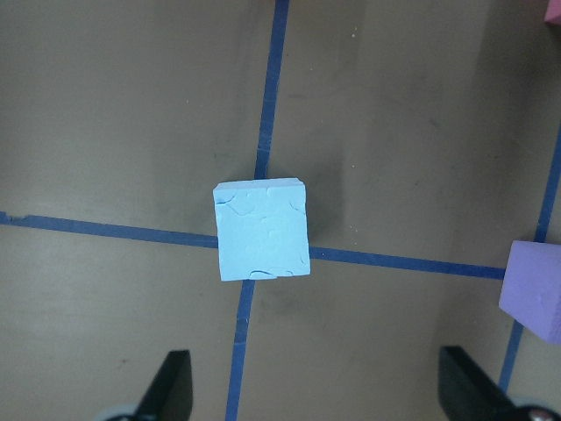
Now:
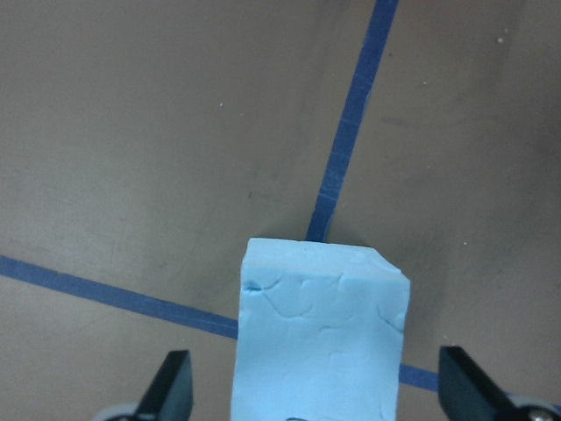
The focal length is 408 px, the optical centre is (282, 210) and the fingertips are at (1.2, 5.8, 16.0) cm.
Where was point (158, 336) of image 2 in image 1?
[172, 254]
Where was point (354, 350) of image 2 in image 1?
[281, 227]
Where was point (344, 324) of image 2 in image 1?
[273, 214]
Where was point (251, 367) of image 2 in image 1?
[226, 246]
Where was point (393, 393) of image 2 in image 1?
[306, 247]
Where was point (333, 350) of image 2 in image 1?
[270, 229]
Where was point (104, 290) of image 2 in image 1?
[133, 231]
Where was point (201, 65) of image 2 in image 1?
[170, 79]
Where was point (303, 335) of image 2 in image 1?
[252, 224]
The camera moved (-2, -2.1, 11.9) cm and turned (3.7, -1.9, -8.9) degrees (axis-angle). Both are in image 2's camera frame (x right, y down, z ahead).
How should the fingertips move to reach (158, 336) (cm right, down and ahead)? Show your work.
In image 1: (172, 254)
Lens distortion: small
Corrected for the turn = (172, 254) rotated by (-3.7, 1.9, 8.9) degrees = (178, 264)
Disparity in y = 264 - 336 = -72 px
Pixels from centre = 264 - 210 = 54 px
Depth = (focal length × move down - pixels from centre × move ahead) / disparity = (408 × (-2.1) - 54 × 11.9) / (-72) = (-856.8 - 642.6) / (-72) = -1499.4 / (-72) = 20.8 cm
Right of the camera = (x - centre x) × depth / focal length = (158 - 282) × 20.8 / 408 = -6.3 cm
Down from the camera = (y - centre y) × depth / focal length = (336 - 210) × 20.8 / 408 = 6.4 cm
From the fingertips = (right, down, depth) - fingertips = (-6.3, 6.4, 20.8) - (1.2, 5.8, 16.0) = (-7.5, 0.6, 4.8) cm
Would closing now pinch that exact spot? no
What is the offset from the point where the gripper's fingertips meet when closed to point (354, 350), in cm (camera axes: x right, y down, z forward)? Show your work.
In image 1: (281, 227)
Lens distortion: small
Corrected for the turn = (281, 227) rotated by (-3.7, 1.9, 8.9) degrees = (290, 254)
Disparity in y = 254 - 350 = -96 px
Pixels from centre = 254 - 210 = 44 px
Depth = (focal length × move down - pixels from centre × move ahead) / disparity = (408 × (-2.1) - 44 × 11.9) / (-96) = (-856.8 - 523.6) / (-96) = -1380.4 / (-96) = 14.4 cm
Right of the camera = (x - centre x) × depth / focal length = (354 - 282) × 14.4 / 408 = 2.5 cm
Down from the camera = (y - centre y) × depth / focal length = (350 - 210) × 14.4 / 408 = 4.9 cm
From the fingertips = (right, down, depth) - fingertips = (2.5, 4.9, 14.4) - (1.2, 5.8, 16.0) = (1.3, -0.9, -1.6) cm
Would closing now pinch that exact spot? yes
